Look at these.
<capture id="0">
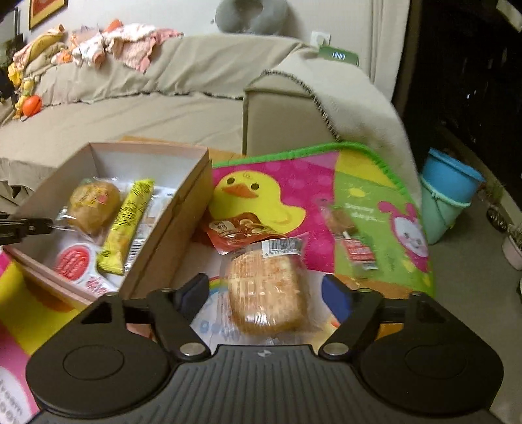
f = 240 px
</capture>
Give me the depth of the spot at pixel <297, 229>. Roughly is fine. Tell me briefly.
Close to 27 centimetres.

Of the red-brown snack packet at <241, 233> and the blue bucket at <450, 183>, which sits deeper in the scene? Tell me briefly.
The blue bucket is the more distant one.

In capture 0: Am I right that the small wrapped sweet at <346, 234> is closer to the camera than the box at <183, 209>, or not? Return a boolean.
False

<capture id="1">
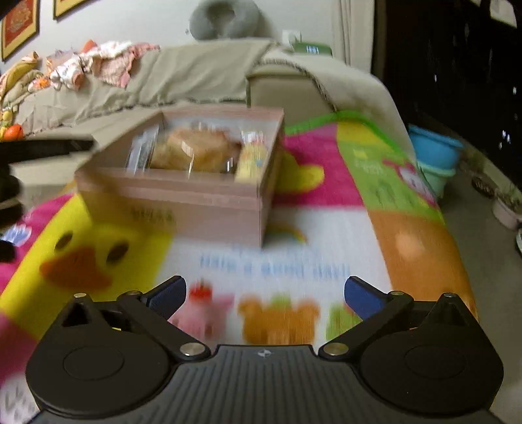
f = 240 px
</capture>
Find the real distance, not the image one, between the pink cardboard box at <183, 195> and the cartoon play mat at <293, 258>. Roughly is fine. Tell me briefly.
About 10 centimetres.

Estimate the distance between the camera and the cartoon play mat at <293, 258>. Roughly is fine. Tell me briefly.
20 centimetres, roughly.

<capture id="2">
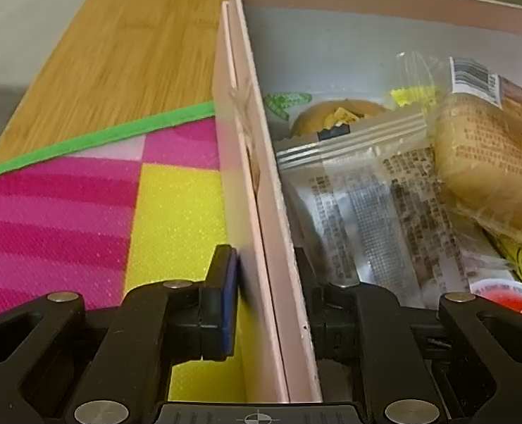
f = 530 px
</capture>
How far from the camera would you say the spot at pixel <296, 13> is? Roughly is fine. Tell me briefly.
About 22 centimetres from the camera.

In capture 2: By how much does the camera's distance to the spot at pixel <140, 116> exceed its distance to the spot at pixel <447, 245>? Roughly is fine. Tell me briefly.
My estimate is 10 centimetres.

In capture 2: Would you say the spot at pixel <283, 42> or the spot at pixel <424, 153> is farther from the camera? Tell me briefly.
The spot at pixel <283, 42> is deeper.

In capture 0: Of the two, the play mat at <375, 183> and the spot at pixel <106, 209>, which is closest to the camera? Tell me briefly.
I'd say the spot at pixel <106, 209>.

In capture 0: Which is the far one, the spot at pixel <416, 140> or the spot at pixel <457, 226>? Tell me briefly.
The spot at pixel <457, 226> is the more distant one.

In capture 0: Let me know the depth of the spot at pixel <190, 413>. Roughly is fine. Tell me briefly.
Estimated at 3 centimetres.

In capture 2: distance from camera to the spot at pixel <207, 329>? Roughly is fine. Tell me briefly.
It's roughly 10 centimetres from the lens.

